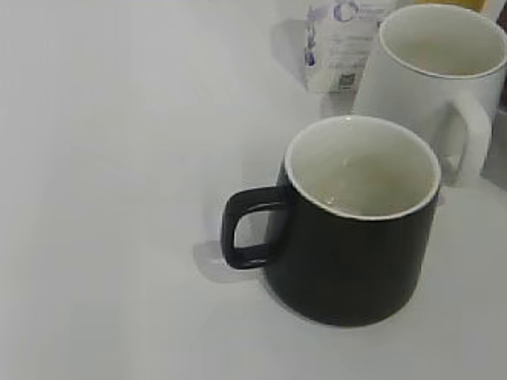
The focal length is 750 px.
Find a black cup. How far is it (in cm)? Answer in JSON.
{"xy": [356, 221], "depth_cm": 37.1}
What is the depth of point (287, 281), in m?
0.415
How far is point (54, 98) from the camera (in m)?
0.572
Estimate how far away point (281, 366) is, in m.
0.407
